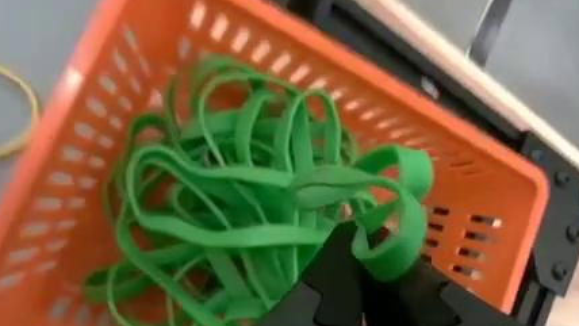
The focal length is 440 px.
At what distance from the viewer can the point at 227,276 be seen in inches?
5.58

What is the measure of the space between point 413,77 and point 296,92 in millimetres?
66

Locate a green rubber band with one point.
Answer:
(401, 215)

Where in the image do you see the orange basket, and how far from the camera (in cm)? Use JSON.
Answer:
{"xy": [41, 194], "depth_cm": 10.9}

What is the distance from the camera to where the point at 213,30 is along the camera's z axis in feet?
0.437

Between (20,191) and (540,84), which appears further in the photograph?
(540,84)

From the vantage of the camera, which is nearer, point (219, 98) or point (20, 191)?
point (20, 191)

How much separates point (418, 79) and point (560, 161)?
3.37 inches

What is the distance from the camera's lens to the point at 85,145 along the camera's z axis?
0.125m

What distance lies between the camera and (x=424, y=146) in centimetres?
15.8

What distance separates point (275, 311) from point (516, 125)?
17.9 centimetres

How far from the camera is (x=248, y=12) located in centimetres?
12.0

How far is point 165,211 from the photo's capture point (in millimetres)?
145

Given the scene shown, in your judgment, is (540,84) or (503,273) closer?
(503,273)

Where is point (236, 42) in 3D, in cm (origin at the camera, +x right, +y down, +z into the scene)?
(-1.6, -3.6, 13.6)

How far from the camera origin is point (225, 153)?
14.1cm

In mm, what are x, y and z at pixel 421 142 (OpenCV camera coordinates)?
(48, -7, 156)

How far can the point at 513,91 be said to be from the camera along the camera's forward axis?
1302mm

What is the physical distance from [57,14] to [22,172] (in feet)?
0.254
